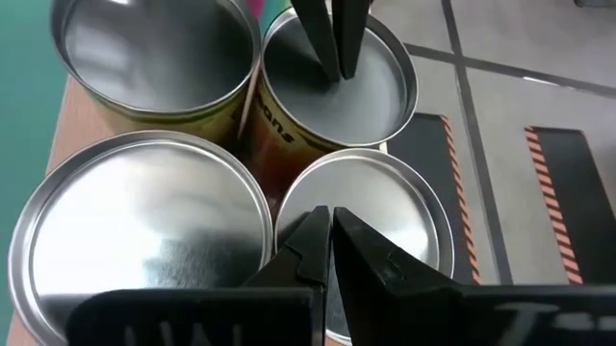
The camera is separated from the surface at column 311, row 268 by 0.07 meters.
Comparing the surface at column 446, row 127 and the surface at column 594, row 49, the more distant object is the surface at column 594, row 49.
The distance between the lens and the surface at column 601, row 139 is 1.91 meters.
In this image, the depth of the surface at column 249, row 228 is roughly 0.10 meters.
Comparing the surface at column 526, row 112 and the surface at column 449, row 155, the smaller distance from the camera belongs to the surface at column 449, row 155.
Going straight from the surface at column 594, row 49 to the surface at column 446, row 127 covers 1.65 meters.
